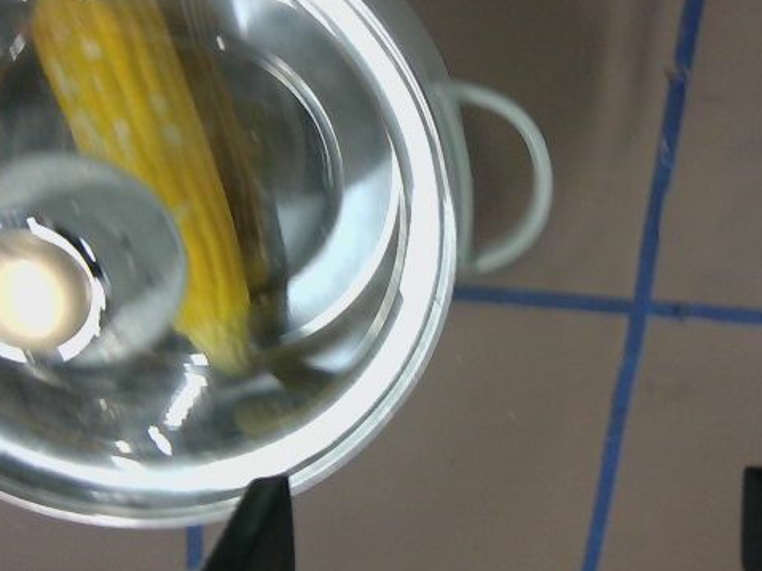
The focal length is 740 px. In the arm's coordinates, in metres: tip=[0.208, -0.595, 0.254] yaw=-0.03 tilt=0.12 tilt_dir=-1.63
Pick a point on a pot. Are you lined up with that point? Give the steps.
Pot: pixel (286, 83)
Spot straight below the gripper: (481, 222)
Gap right in the image: about -0.089 m
Gap up in the image: about 0.078 m
Image right, in the arm's axes = (cos(yaw), sin(yaw)) = (cos(-0.03), sin(-0.03)) = (1.000, -0.030)
Image up, in the arm's axes = (-sin(yaw), cos(yaw)) = (0.030, 1.000)
Move = gap right * image right + gap up * image up = -0.089 * (1.000, -0.030) + 0.078 * (0.030, 1.000) = (-0.087, 0.081) m
Target = tip + move = (0.208, -0.595) + (-0.087, 0.081) = (0.121, -0.514) m
Distance to move = sqrt((-0.087)^2 + 0.081^2) = 0.119 m
Lined up (within 0.02 m)? 0.119 >= 0.02, so no
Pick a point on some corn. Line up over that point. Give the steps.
Corn: pixel (112, 67)
Spot straight below the gripper: (481, 222)
Gap right in the image: about -0.147 m
Gap up in the image: about 0.089 m
Image right, in the arm's axes = (cos(yaw), sin(yaw)) = (cos(-0.03), sin(-0.03)) = (1.000, -0.030)
Image up, in the arm's axes = (-sin(yaw), cos(yaw)) = (0.030, 1.000)
Move = gap right * image right + gap up * image up = -0.147 * (1.000, -0.030) + 0.089 * (0.030, 1.000) = (-0.144, 0.093) m
Target = tip + move = (0.208, -0.595) + (-0.144, 0.093) = (0.064, -0.502) m
Distance to move = sqrt((-0.144)^2 + 0.093^2) = 0.171 m
Lined up already (within 0.02 m)? 0.171 >= 0.02, so no
